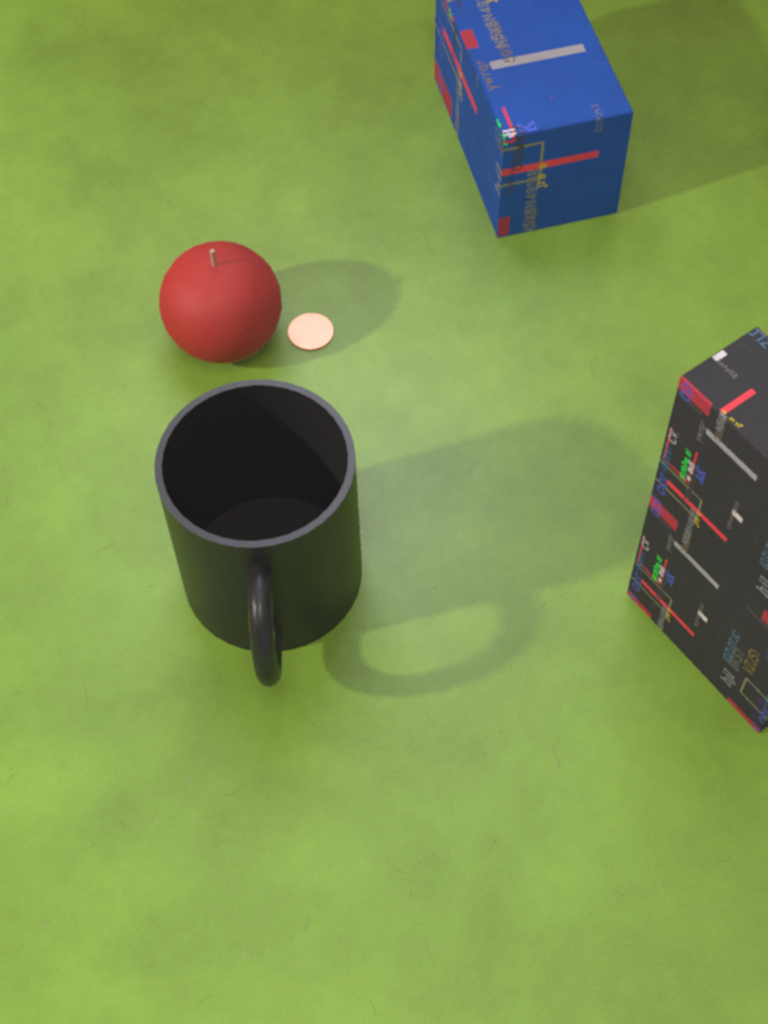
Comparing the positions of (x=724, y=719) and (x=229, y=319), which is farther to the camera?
(x=229, y=319)

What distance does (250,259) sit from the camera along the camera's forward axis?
2.430 ft

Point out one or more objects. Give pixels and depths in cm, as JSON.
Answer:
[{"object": "coin", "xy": [310, 332], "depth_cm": 77.9}, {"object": "mug", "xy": [258, 491], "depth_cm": 71.9}]

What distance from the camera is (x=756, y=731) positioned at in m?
0.662

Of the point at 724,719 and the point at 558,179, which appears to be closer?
the point at 724,719

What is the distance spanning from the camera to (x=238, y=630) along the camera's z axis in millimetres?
672

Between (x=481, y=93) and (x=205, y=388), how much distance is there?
0.672 ft

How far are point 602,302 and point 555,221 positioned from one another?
2.22 inches

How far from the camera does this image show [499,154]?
2.513ft

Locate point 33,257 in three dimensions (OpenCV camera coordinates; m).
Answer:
(-0.186, -0.135, 0.811)

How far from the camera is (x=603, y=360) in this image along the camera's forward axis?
76.9 cm

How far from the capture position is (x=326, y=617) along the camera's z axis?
67.8 cm

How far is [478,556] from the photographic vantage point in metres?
0.711

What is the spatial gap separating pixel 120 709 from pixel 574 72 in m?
0.388

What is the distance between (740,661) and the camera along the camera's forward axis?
25.16 inches

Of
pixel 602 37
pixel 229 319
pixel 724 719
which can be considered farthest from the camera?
pixel 602 37

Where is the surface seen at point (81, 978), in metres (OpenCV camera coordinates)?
(-0.121, 0.187, 0.612)

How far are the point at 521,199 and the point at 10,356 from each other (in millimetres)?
274
